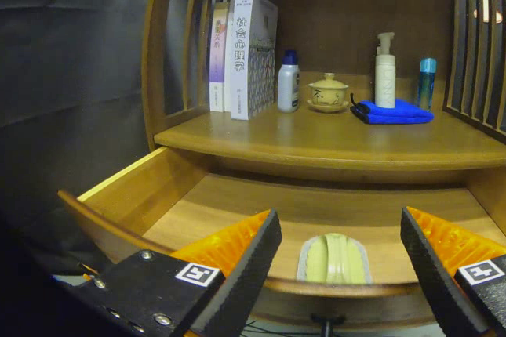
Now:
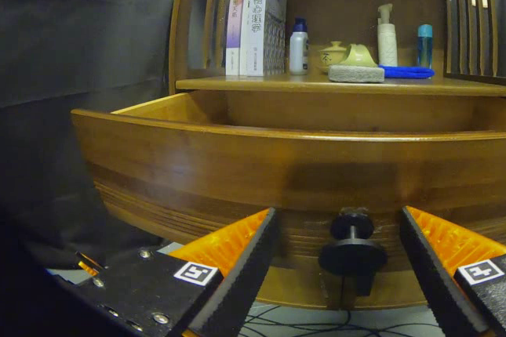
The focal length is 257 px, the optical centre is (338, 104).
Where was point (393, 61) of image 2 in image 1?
[390, 99]
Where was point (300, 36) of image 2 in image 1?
[290, 70]
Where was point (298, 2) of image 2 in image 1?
[290, 25]
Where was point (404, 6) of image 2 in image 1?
[407, 31]
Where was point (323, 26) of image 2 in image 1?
[317, 51]
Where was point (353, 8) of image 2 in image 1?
[351, 31]
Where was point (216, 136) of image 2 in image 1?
hidden
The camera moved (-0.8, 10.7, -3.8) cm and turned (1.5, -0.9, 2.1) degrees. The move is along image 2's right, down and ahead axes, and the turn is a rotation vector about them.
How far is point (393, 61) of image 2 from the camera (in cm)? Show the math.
Same point in image 1: (390, 99)
Lens distortion: too large to triangulate
Estimated depth ≈ 57.3 cm
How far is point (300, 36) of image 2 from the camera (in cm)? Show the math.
Same point in image 1: (290, 70)
Lens distortion: too large to triangulate
Estimated depth ≈ 52.1 cm
